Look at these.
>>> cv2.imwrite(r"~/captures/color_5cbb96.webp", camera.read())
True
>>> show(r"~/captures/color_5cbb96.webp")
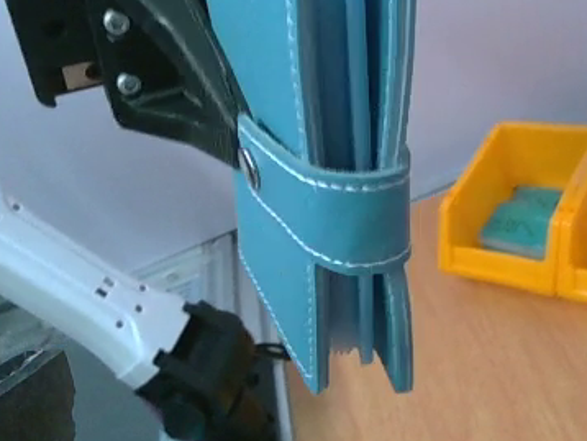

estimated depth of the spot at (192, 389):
0.502 m
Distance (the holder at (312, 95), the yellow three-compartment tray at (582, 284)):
0.500 m
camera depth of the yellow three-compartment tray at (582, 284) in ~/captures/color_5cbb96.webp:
0.542 m
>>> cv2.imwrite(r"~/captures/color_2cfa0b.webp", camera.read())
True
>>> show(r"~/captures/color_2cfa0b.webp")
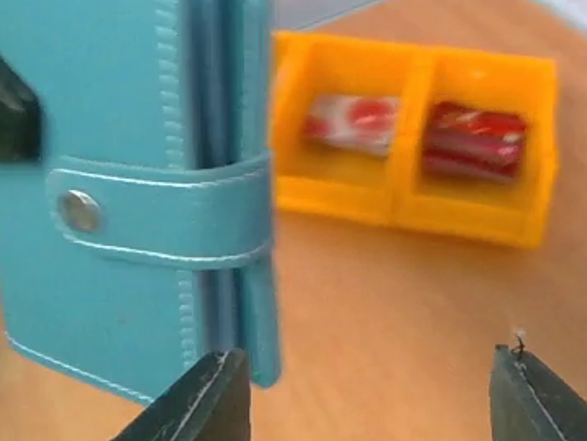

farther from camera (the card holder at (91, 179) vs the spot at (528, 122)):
the spot at (528, 122)
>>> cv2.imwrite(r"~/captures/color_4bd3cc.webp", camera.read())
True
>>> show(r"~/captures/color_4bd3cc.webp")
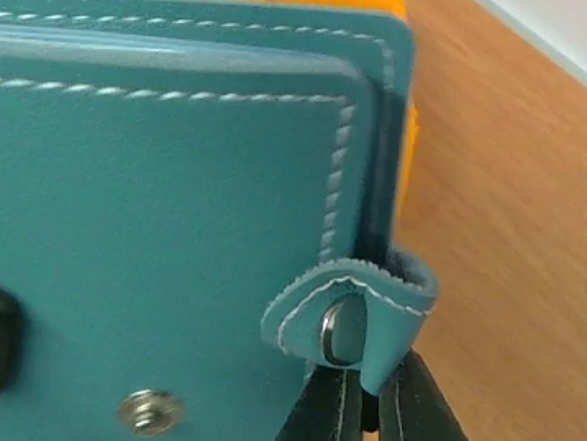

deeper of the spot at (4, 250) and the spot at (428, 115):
the spot at (428, 115)
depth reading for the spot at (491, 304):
0.458 m
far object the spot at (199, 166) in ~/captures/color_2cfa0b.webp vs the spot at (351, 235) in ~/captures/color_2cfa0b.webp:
the spot at (351, 235) in ~/captures/color_2cfa0b.webp
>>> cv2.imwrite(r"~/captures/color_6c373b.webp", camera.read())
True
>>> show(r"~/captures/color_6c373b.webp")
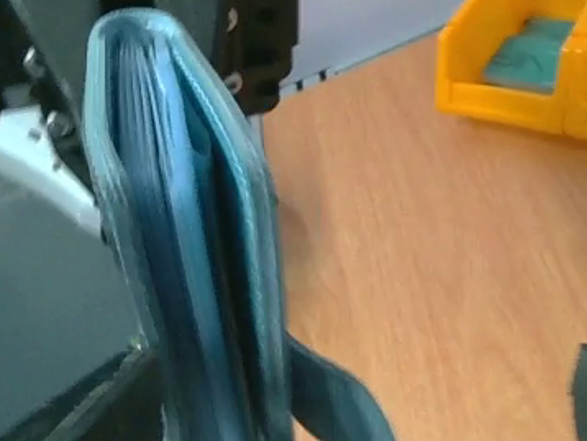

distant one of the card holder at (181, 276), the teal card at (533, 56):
the teal card
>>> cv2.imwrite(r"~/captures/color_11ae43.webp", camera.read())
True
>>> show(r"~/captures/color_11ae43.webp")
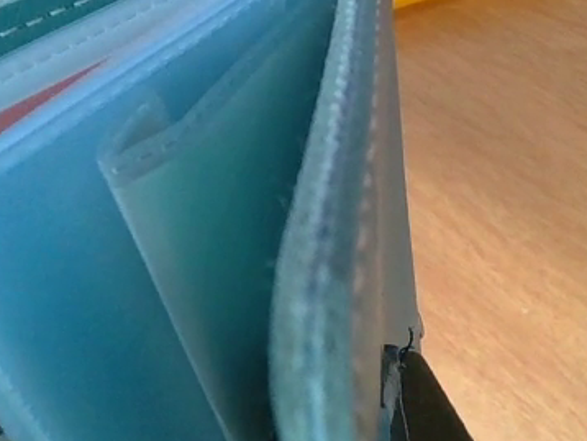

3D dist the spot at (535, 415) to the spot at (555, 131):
0.157 m
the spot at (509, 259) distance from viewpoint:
0.358 m
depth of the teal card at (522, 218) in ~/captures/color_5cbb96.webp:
0.649 m
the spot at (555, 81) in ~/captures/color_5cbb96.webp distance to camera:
0.778 m
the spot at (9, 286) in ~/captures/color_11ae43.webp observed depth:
0.076 m
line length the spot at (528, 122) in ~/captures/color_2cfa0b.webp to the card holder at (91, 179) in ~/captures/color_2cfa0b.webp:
0.520 m
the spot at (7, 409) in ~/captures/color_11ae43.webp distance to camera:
0.080 m
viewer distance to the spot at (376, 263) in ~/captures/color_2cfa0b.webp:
0.540 m
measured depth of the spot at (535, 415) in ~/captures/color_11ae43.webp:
0.332 m
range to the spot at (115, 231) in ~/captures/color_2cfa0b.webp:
0.145 m
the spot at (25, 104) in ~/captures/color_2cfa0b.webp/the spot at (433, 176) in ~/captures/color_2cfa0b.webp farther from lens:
the spot at (433, 176) in ~/captures/color_2cfa0b.webp
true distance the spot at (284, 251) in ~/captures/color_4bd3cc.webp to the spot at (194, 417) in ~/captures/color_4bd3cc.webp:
0.032 m
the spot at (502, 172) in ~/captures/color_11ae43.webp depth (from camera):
0.372 m
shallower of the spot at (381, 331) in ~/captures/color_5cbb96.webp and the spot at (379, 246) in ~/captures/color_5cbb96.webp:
the spot at (379, 246) in ~/captures/color_5cbb96.webp
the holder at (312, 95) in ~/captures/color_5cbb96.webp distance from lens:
0.114 m
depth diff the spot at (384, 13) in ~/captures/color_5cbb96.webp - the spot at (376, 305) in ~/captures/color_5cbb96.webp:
-0.037 m
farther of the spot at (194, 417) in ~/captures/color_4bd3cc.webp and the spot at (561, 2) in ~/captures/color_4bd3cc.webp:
the spot at (561, 2) in ~/captures/color_4bd3cc.webp
